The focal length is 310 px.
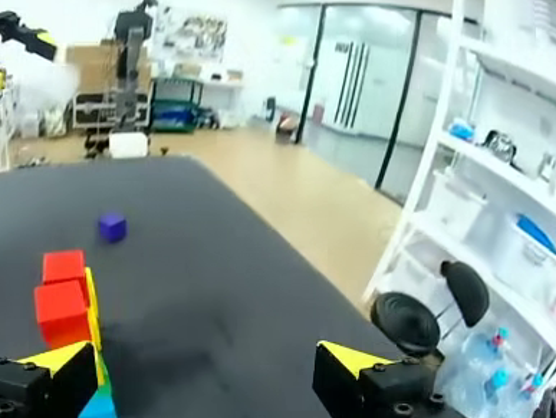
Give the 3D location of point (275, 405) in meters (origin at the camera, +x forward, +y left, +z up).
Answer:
(0.231, -0.005, -0.174)

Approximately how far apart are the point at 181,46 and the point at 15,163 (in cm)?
267.7

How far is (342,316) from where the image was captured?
0.364 metres

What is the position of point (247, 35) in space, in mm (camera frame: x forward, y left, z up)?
(4007, 319, 2609)

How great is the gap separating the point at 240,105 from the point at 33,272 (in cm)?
451.6

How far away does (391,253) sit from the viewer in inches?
58.69

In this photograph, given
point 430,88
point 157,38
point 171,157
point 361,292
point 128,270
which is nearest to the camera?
point 128,270

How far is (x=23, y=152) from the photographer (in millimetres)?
2446

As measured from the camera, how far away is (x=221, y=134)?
404.0cm

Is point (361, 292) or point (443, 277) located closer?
point (443, 277)

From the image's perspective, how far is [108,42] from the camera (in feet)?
9.474

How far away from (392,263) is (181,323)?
1469 millimetres

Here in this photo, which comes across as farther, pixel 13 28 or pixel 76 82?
pixel 76 82

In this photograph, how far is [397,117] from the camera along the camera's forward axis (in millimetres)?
3045

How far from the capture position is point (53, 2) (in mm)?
2375

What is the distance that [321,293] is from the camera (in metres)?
0.394

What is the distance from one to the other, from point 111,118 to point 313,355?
12.097 feet

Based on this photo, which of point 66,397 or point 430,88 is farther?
point 430,88

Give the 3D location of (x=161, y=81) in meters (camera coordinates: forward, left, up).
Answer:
(3.749, 1.524, 1.828)

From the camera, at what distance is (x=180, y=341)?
0.268 meters

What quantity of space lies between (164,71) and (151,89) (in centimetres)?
40.8

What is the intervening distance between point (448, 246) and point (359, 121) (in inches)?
101.19

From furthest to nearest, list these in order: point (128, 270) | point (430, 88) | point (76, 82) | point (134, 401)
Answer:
point (76, 82), point (430, 88), point (128, 270), point (134, 401)
